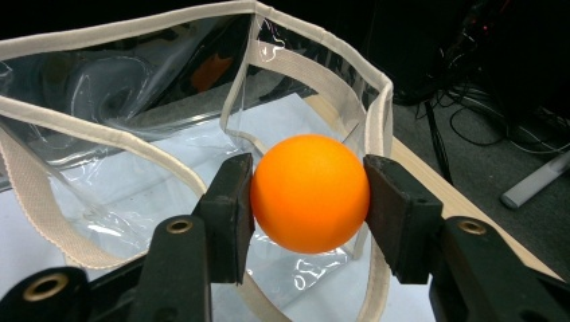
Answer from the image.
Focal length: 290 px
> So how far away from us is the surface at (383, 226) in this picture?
The depth is 8.2 centimeters.
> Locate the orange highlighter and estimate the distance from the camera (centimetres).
This photo doesn't show any orange highlighter.
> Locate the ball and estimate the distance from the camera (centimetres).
(309, 192), 8.2 centimeters
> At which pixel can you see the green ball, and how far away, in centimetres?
I can't find the green ball in this picture.
